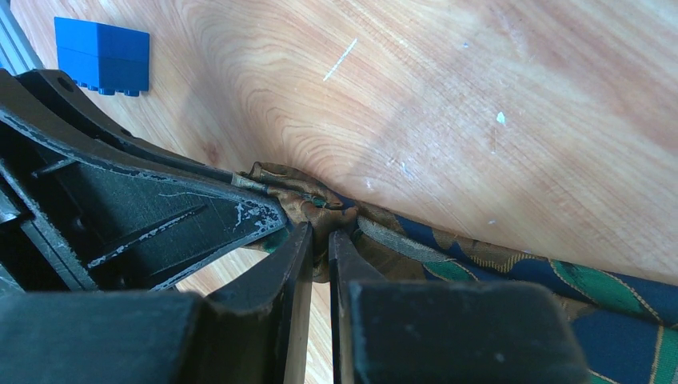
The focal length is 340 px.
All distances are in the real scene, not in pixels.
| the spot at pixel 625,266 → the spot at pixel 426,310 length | 4.3 inches |
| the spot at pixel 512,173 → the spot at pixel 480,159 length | 0.5 inches |
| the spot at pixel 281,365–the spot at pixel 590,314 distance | 3.7 inches |
